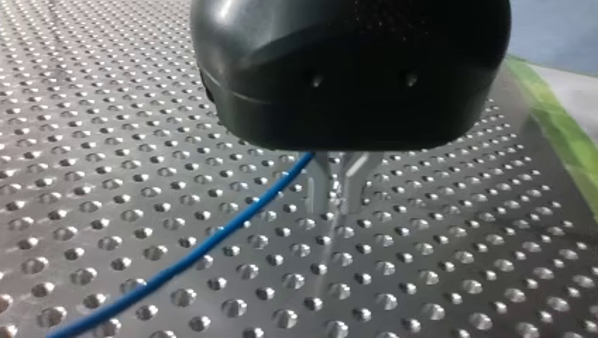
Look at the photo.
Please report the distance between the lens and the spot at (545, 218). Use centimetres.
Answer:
25.4 cm
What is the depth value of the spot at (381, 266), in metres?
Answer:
0.197 m
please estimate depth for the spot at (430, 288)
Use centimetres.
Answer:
19.1 cm
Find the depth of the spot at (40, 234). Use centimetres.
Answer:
18.1 cm
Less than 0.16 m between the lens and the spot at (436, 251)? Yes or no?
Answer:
no
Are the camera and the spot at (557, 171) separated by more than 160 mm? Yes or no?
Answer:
yes
